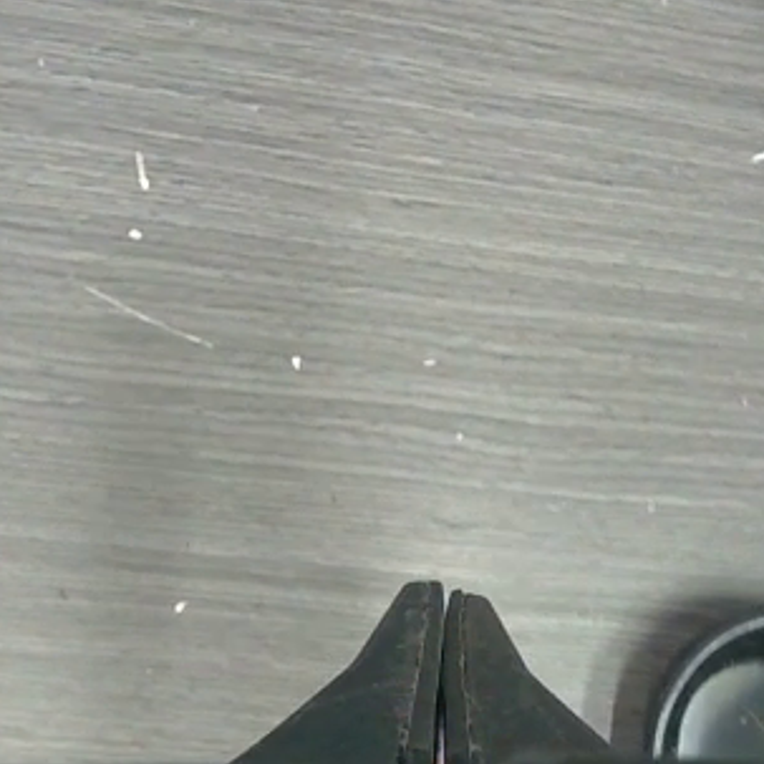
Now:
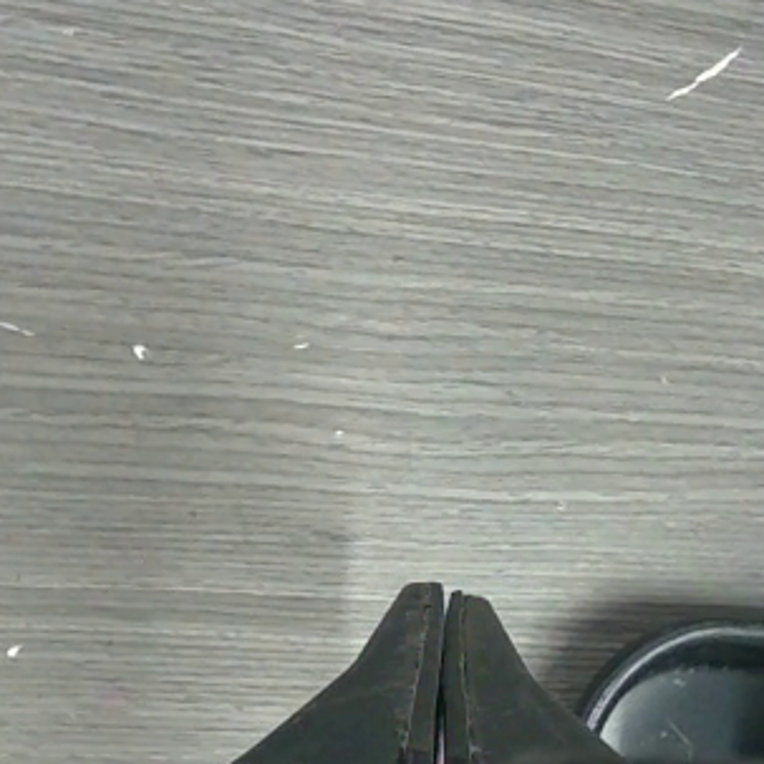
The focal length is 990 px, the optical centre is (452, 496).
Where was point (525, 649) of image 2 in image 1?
[615, 635]
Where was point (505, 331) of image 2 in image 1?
[604, 355]
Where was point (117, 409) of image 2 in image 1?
[276, 409]
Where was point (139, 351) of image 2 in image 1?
[296, 362]
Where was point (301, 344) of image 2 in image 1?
[430, 360]
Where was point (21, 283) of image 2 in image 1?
[205, 304]
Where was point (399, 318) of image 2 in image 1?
[513, 342]
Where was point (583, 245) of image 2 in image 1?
[674, 284]
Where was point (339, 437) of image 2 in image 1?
[459, 440]
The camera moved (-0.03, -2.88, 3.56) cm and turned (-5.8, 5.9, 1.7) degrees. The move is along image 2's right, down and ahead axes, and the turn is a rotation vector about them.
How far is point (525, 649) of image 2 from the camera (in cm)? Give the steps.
In image 1: (615, 635)
Lens distortion: small
Corrected for the turn = (615, 635) rotated by (5.8, -5.9, -1.7) degrees = (513, 530)
Parallax in y = 530 - 649 = -119 px
Pixels from centre = 530 - 496 = 34 px
Depth = (focal length * move down - pixels from centre * move ahead) / parallax = (990 * (-2.88) - 34 * 3.56) / (-119) = (-2851.2 - 121.04) / (-119) = -2972.24 / (-119) = 25.0 cm
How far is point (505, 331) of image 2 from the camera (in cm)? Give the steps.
In image 1: (604, 355)
Lens distortion: small
Corrected for the turn = (604, 355) rotated by (5.8, -5.9, -1.7) degrees = (497, 250)
Parallax in y = 250 - 331 = -81 px
Pixels from centre = 250 - 496 = -246 px
Depth = (focal length * move down - pixels from centre * move ahead) / parallax = (990 * (-2.88) - (-246) * 3.56) / (-81) = (-2851.2 - (-875.76)) / (-81) = -1975.44 / (-81) = 24.4 cm
